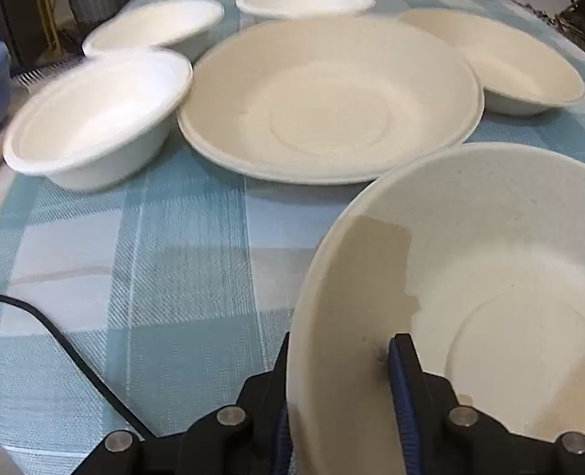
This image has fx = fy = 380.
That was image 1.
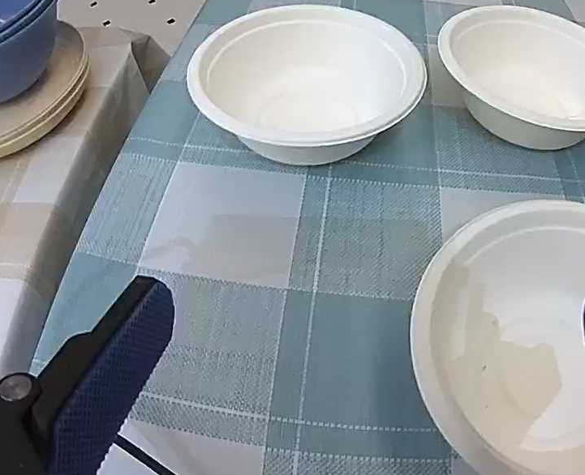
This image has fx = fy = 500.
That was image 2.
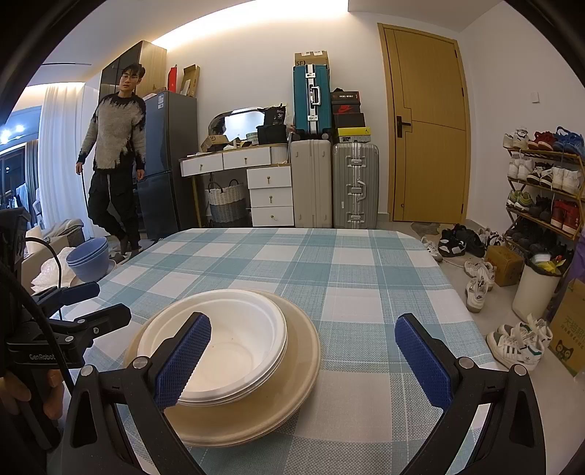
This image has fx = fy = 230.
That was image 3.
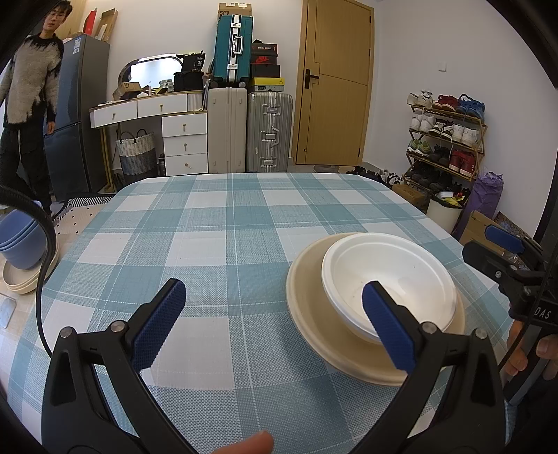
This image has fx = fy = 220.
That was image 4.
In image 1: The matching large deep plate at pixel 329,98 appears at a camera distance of 31cm.
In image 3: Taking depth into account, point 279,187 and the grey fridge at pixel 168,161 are 115cm apart.
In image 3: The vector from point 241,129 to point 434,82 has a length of 222cm.
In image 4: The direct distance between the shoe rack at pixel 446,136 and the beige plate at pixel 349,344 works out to 203cm.
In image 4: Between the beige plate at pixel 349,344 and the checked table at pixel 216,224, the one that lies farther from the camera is the checked table.
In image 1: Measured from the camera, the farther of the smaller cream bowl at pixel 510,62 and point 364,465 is the smaller cream bowl at pixel 510,62.
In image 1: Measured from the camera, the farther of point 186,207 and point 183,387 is point 186,207.
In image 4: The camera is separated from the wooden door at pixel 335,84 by 233cm.
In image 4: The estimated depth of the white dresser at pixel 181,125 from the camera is 162cm.
